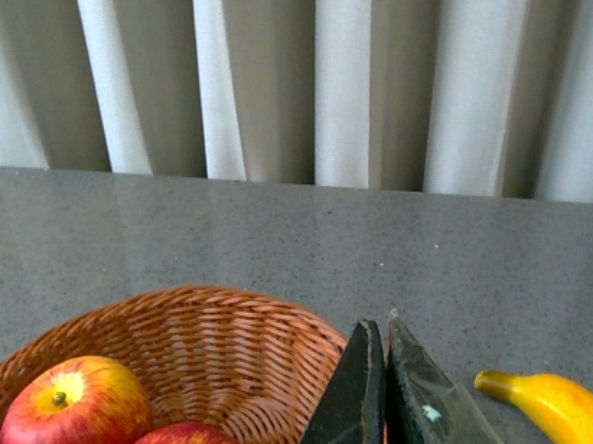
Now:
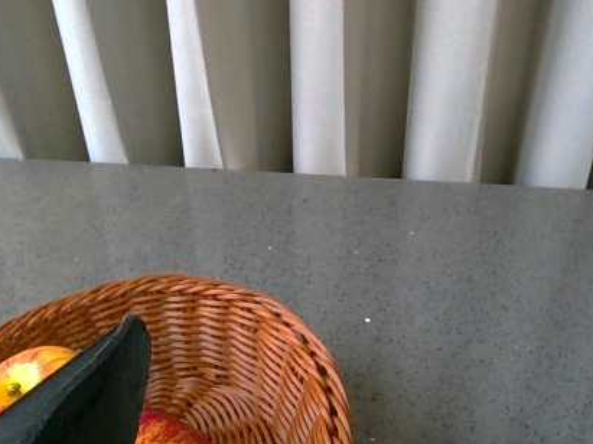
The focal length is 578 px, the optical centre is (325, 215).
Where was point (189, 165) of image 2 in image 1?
[213, 176]
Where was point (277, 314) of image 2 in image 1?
[314, 326]
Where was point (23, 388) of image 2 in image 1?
[69, 398]
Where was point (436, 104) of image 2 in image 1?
[460, 118]
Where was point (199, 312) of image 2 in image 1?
[235, 323]
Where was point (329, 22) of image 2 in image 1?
[356, 37]
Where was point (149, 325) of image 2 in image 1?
[184, 336]
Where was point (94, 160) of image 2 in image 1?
[118, 171]
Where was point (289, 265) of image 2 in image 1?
[316, 277]
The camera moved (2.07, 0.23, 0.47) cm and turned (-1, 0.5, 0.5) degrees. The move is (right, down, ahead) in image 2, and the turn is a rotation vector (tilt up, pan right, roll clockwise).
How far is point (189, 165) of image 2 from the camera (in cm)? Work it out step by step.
In image 1: (213, 176)
Lens distortion: small
Without the rotation = (213, 176) rotated by (1, -0.5, -0.5) degrees = (207, 167)
Shift in x = 207 - 189 = 18 px
Pixels from centre = 207 - 325 = -118 px
Depth = (focal length * move right - pixels from centre * move ahead) / shift = (578 * 2.07 - (-118) * 0.47) / 18 = (1196.46 - (-55.46)) / 18 = 1251.92 / 18 = 69.6 cm
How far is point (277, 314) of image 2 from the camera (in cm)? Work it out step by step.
In image 1: (314, 326)
Lens distortion: small
Without the rotation = (314, 326) rotated by (1, -0.5, -0.5) degrees = (310, 316)
Shift in x = 310 - 277 = 33 px
Pixels from centre = 310 - 325 = -15 px
Depth = (focal length * move right - pixels from centre * move ahead) / shift = (578 * 2.07 - (-15) * 0.47) / 33 = (1196.46 - (-7.05)) / 33 = 1203.51 / 33 = 36.5 cm
